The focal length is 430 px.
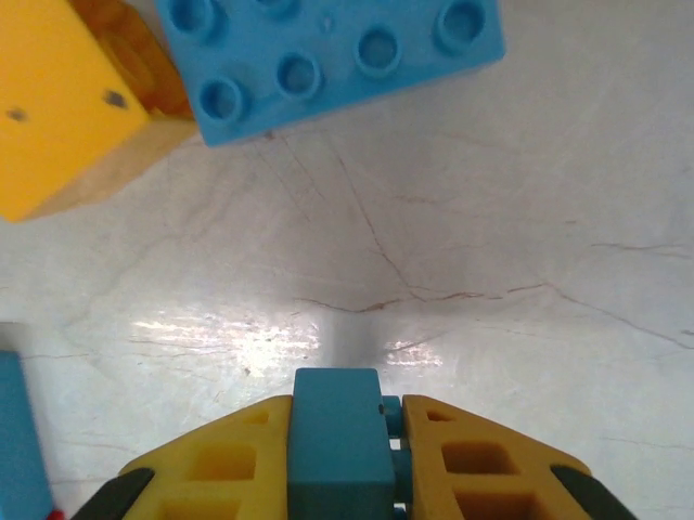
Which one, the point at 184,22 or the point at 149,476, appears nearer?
the point at 149,476

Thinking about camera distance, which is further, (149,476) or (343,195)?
(343,195)

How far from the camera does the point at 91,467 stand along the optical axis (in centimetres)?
14.5

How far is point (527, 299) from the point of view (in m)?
0.116

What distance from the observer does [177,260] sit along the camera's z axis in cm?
11.9

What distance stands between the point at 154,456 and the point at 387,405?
0.140 ft

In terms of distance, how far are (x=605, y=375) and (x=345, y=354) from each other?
0.075m

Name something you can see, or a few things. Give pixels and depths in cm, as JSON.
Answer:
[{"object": "small blue lego", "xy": [337, 434], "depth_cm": 7.9}]

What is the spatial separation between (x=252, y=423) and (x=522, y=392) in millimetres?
84

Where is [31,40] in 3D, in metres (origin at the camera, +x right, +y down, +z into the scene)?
(-0.055, -0.039, 0.074)

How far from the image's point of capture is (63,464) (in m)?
0.145

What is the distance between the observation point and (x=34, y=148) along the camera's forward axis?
8.0 cm

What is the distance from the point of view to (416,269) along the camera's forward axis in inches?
4.55

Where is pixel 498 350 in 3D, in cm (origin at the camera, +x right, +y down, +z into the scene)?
(4.5, 2.5, 12.1)

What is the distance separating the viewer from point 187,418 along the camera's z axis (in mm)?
136

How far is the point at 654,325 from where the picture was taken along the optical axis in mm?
116

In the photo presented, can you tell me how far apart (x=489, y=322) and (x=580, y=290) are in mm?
25
